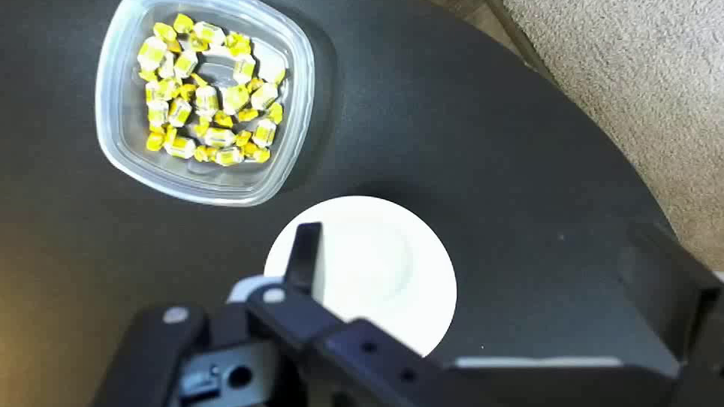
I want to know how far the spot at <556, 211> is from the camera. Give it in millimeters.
approximately 504 mm
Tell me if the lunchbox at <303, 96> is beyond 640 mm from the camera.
nope
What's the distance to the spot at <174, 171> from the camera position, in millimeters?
approximately 500 mm
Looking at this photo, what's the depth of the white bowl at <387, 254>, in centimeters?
approximately 50.8 cm
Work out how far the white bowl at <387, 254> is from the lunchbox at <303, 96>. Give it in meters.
approximately 0.164 m
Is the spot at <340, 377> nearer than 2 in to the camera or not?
nope
